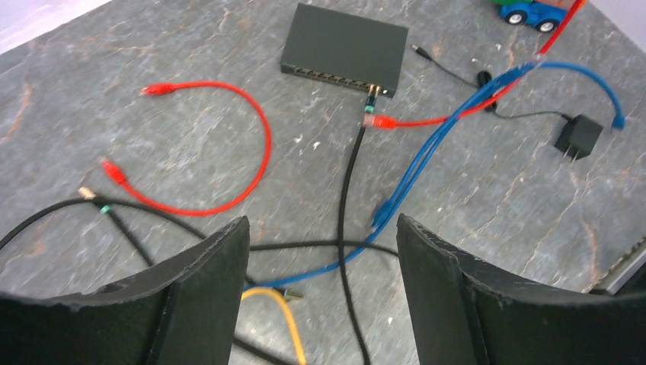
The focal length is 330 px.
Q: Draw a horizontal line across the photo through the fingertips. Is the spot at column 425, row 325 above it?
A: No.
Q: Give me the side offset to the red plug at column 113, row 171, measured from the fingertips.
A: 26.0 cm to the left.
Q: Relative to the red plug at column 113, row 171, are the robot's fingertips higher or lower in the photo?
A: Lower.
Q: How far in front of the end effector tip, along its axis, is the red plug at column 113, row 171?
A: 18.6 cm.
